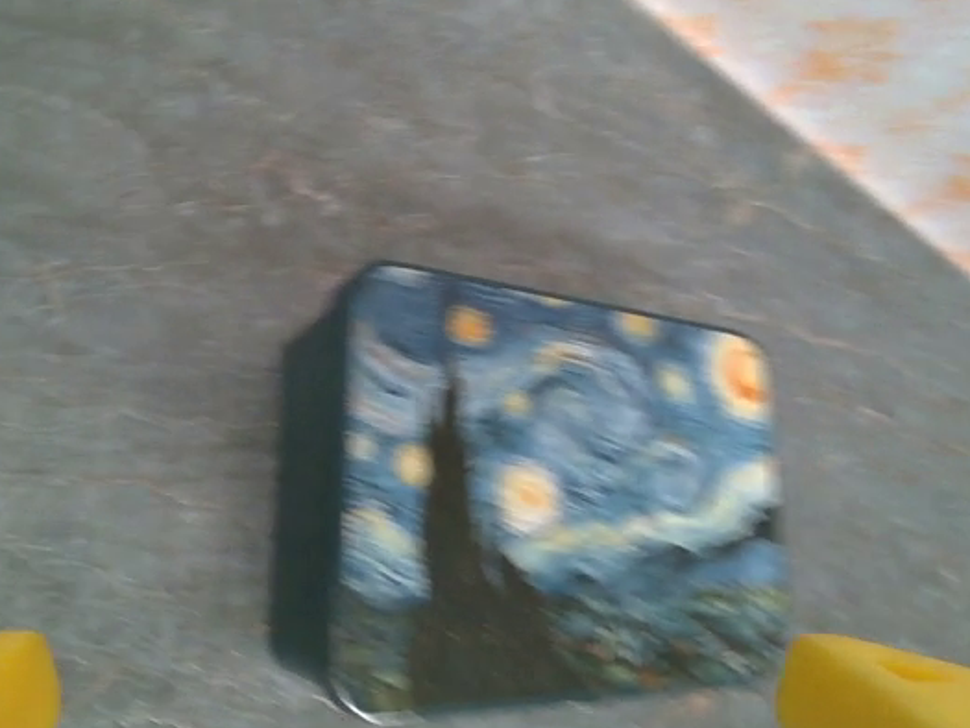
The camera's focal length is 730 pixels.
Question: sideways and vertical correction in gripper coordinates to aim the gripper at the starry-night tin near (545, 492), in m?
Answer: right 0.040 meters and down 0.052 meters

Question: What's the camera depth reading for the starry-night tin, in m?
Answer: 0.224 meters

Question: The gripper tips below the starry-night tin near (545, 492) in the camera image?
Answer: yes

